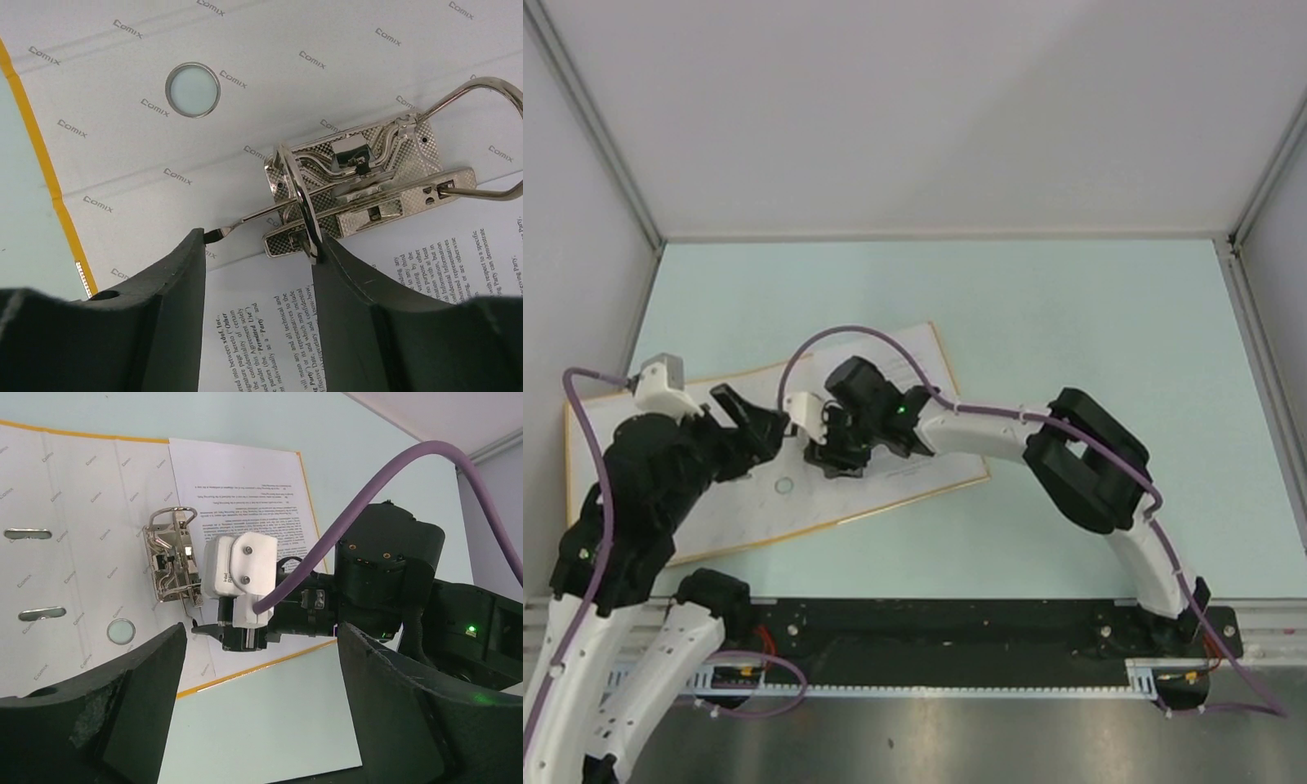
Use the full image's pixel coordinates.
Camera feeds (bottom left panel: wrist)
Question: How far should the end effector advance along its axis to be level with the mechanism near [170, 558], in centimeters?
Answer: Approx. 19 cm.

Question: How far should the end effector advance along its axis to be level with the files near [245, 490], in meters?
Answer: Close to 0.32 m.

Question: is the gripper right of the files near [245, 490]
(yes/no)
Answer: Yes

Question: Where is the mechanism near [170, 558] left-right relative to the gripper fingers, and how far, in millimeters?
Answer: I'd say 109 mm left.

